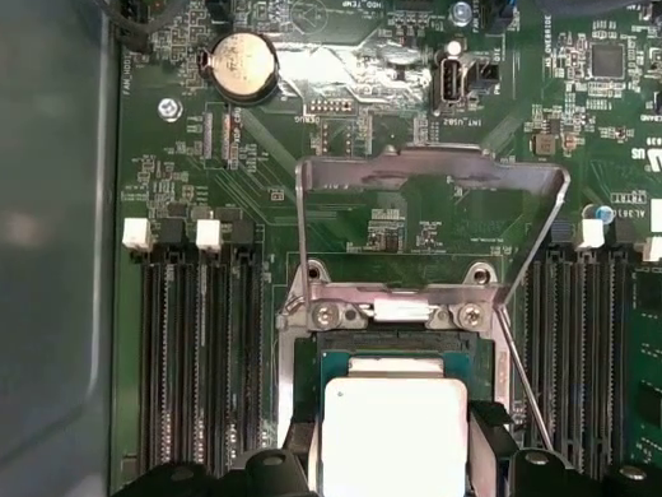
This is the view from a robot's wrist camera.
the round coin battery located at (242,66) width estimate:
2.2 centimeters
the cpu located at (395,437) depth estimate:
15.0 centimeters
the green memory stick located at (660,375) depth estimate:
15.1 centimeters
